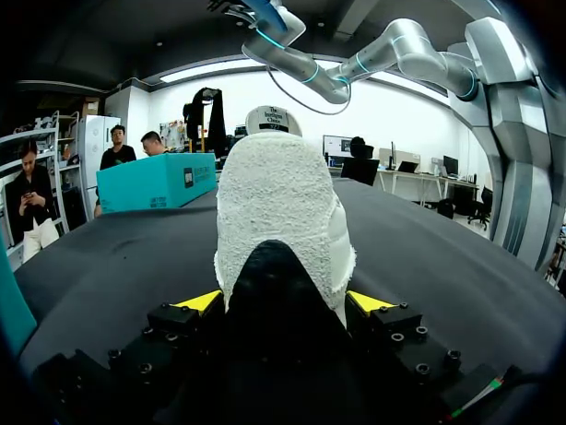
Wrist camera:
<question>When you look at this photo, can you tell me which of the two, the surface at (242, 194) or the surface at (179, 218), is positioned farther away from the camera that took it?</question>
<answer>the surface at (179, 218)</answer>
<question>Is the surface at (184, 110) farther from the camera than the surface at (194, 278)?</question>
<answer>yep</answer>
<question>How far is the surface at (326, 138) located from the surface at (184, 110)?</question>
<answer>approximately 88.3 in</answer>
<question>whether the surface at (326, 138) is farther from the viewer than the surface at (347, 205)</question>
<answer>yep</answer>
<question>Give me the depth of the surface at (125, 167).</question>
<answer>approximately 14.8 in</answer>
<question>Estimate the real-world distance between the surface at (179, 218) and the surface at (194, 278).</question>
<answer>approximately 9.5 in</answer>
<question>How distant is the surface at (347, 205) from the surface at (242, 194)?</question>
<answer>approximately 16.4 in</answer>
